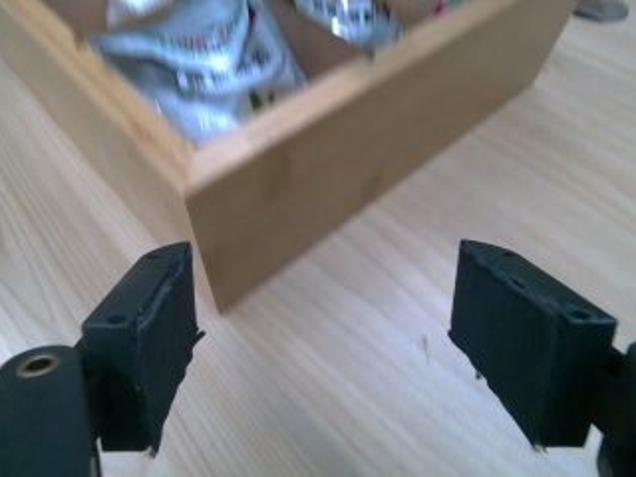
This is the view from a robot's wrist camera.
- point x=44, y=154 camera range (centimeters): 21
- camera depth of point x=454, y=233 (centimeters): 20
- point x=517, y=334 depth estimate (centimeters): 8
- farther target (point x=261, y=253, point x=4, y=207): point x=4, y=207
